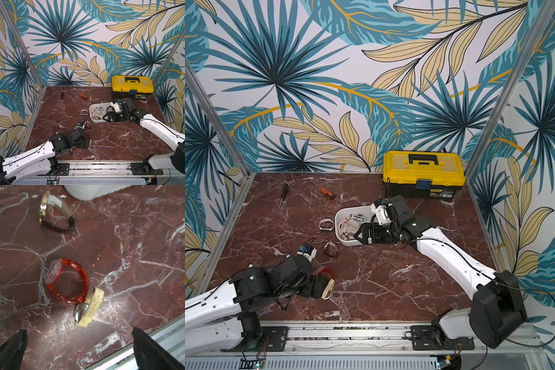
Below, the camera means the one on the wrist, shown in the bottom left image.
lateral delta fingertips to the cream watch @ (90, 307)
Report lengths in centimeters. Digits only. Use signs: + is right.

1.6

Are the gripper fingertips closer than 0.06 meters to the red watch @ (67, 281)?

Nope.

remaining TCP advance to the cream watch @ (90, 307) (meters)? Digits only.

0.063

